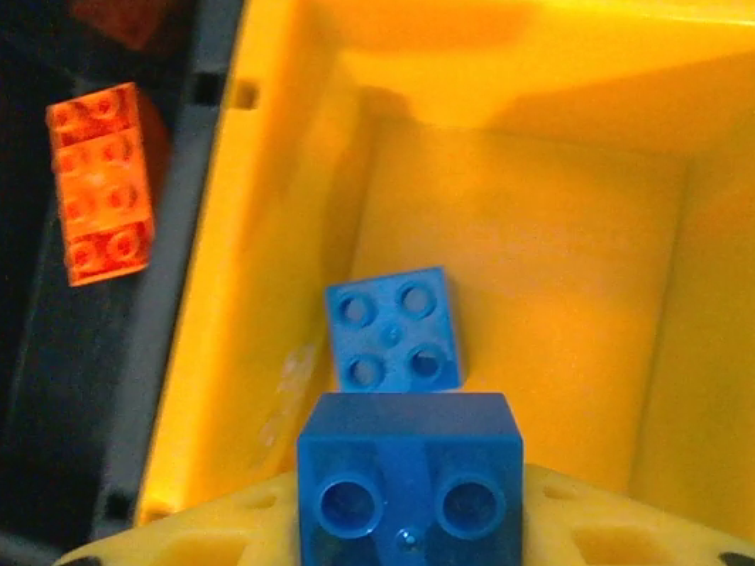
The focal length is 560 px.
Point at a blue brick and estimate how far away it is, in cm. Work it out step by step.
Pixel: (410, 515)
Opposite edges: (300, 509), (521, 509)
Size in pixels = 521 − 300 = 221 px
Physical size ≈ 3.1 cm
Distance from the camera = focal length × physical size / size in pixels = 560 × 3.1 / 221 = 7.9 cm
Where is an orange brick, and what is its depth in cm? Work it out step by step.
Pixel: (102, 183)
Opposite edges: (90, 94), (115, 277)
Size in pixels = √((115 − 90)² + (277 − 94)²) = 185 px
Physical size ≈ 6.3 cm
Distance from the camera = focal length × physical size / size in pixels = 560 × 6.3 / 185 = 19.1 cm
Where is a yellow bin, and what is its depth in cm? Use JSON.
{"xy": [742, 301], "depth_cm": 11.1}
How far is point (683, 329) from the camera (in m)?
0.146
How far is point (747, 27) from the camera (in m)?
0.098
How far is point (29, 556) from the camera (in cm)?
15.8
